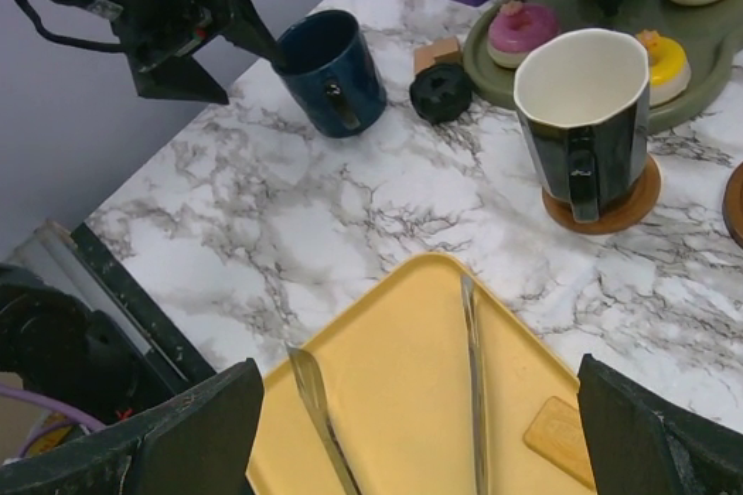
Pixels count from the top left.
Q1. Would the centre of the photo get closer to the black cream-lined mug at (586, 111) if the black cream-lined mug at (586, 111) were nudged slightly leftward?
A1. yes

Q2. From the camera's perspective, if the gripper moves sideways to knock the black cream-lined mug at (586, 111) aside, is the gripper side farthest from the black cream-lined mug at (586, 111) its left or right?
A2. left

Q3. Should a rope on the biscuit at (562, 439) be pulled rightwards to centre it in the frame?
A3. no

